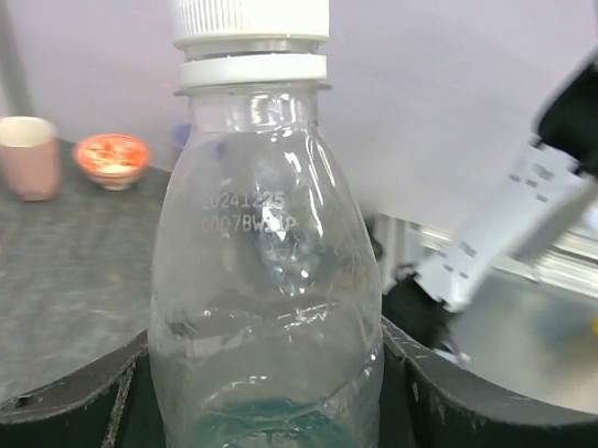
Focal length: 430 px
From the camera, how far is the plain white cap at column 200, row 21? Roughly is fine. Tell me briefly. Depth: 77 millimeters.
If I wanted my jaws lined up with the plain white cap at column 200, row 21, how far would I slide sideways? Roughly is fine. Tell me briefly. 12 millimeters to the left, roughly.
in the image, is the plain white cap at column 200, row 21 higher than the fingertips Yes.
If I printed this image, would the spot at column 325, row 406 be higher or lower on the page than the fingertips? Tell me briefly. In the image, the spot at column 325, row 406 appears lower than the fingertips.
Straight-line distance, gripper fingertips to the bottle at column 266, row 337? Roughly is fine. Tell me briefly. Something like 67 millimeters.
